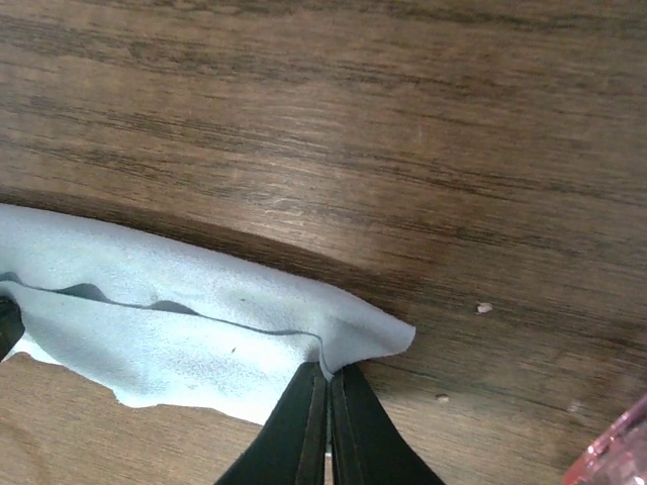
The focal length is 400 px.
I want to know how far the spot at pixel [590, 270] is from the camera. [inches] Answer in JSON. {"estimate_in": 2.7}
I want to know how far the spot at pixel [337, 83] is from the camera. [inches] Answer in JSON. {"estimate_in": 2.5}
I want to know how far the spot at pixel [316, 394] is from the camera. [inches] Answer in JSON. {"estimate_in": 3.0}
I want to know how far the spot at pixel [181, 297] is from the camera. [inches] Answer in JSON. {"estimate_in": 3.6}
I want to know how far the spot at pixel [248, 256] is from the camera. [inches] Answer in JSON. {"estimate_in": 3.4}
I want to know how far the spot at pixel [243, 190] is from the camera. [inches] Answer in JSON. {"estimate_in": 3.1}
